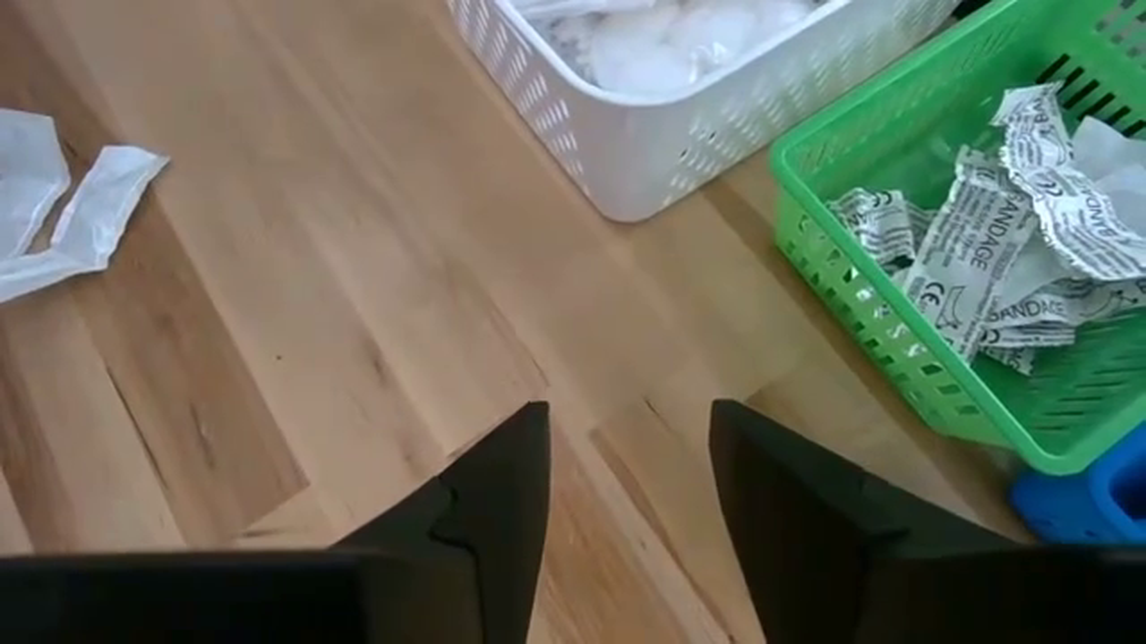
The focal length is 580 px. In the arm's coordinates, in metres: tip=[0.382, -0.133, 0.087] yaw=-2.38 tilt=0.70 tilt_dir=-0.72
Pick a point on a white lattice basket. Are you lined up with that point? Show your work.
White lattice basket: pixel (717, 90)
Spot straight below the gripper: (638, 468)
Offset right in the image ~ 0.021 m
Offset up in the image ~ 0.085 m
Image right, in the arm's axes = (cos(yaw), sin(yaw)) = (cos(-2.38), sin(-2.38)) = (-0.724, -0.690)
Image up, in the arm's axes = (-sin(yaw), cos(yaw)) = (0.690, -0.724)
Move = offset right * image right + offset up * image up = 0.021 * (-0.724, -0.690) + 0.085 * (0.690, -0.724) = (0.043, -0.076) m
Goal = tip + move = (0.382, -0.133) + (0.043, -0.076) = (0.425, -0.209) m
Distance to move = sqrt(0.043**2 + (-0.076)**2) = 0.087 m
Lined up (within 0.02 m)? 0.087 >= 0.02, so no
